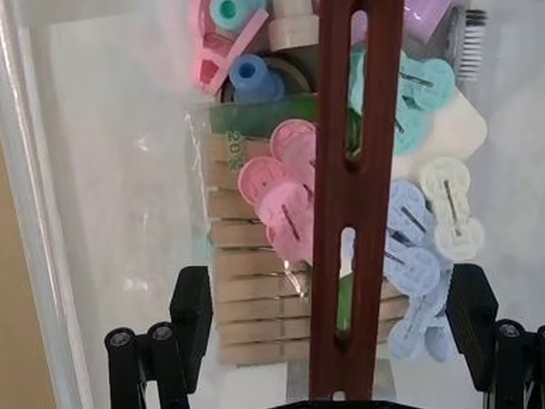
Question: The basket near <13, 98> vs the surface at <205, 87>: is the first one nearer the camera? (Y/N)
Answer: Y

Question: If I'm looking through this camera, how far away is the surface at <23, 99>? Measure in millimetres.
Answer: 161 mm

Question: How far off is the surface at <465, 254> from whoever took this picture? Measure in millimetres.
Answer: 282 mm

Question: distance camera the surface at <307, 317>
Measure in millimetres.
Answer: 315 mm

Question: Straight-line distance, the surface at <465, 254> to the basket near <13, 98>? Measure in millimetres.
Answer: 218 mm

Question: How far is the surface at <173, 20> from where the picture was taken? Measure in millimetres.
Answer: 281 mm

